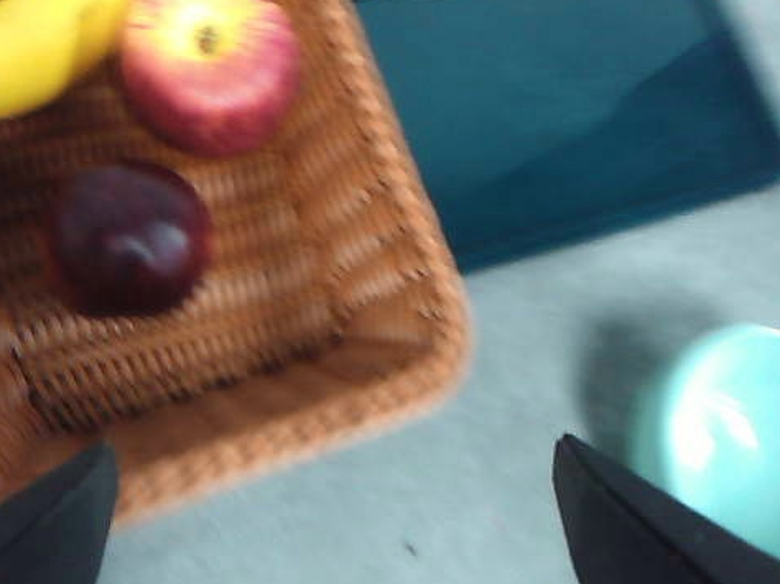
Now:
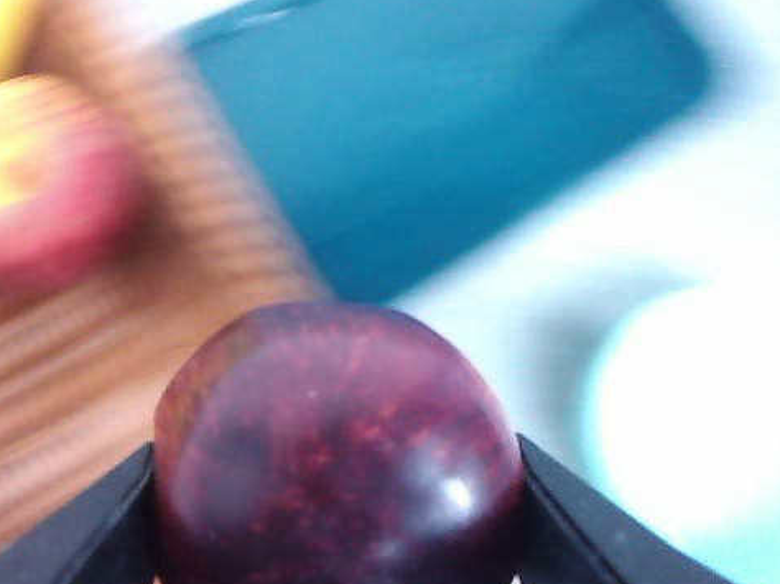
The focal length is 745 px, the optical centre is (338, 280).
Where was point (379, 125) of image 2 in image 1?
[492, 108]
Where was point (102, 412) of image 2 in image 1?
[210, 276]
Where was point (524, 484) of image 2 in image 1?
on the gripper
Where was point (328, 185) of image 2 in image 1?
[438, 145]
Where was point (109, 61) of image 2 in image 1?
out of view
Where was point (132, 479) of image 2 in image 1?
on the gripper
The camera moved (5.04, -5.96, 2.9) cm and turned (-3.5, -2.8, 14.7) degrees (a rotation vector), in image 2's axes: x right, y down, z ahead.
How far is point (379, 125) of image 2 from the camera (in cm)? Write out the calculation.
Same point in image 1: (492, 108)
Lens distortion: small
Corrected for the turn = (492, 108) rotated by (3.5, 2.8, -14.7) degrees = (477, 18)
Parallax in y = 18 - 125 = -107 px
Pixels from centre = 18 - 280 = -262 px
Depth = (focal length * move down - pixels from centre * move ahead) / parallax = (745 * (-5.96) - (-262) * 2.9) / (-107) = (-4440.2 - (-759.8)) / (-107) = -3680.4 / (-107) = 34.4 cm
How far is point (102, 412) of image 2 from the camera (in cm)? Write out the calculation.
Same point in image 1: (210, 276)
Lens distortion: small
Corrected for the turn = (210, 276) rotated by (3.5, 2.8, -14.7) degrees = (244, 259)
Parallax in y = 259 - 412 = -153 px
Pixels from centre = 259 - 280 = -21 px
Depth = (focal length * move down - pixels from centre * move ahead) / parallax = (745 * (-5.96) - (-21) * 2.9) / (-153) = (-4440.2 - (-60.9)) / (-153) = -4379.3 / (-153) = 28.6 cm
